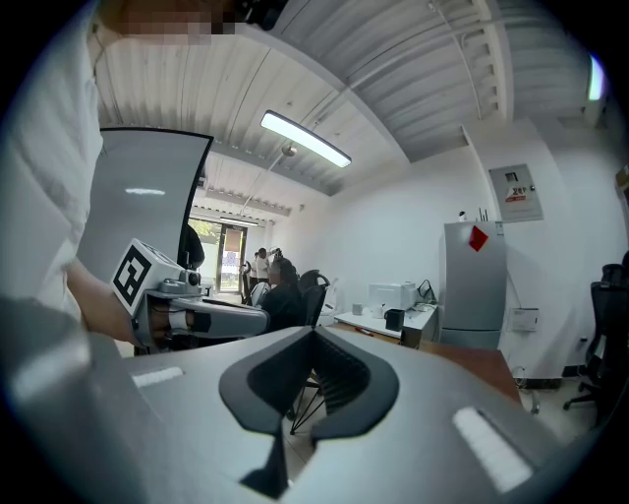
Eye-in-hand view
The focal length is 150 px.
Question: Distance of the surface at column 285, row 134 from the lens, in meters?
Answer: 1.35m

Question: Distance of the pen holder near column 410, row 337 from the lens, in meters?
Answer: 0.47m

Question: Distance of the surface at column 184, row 191 from the lens, in meters?
Answer: 0.50m

Question: Distance of the surface at column 430, row 244 from the lens, in meters?
Answer: 1.56m

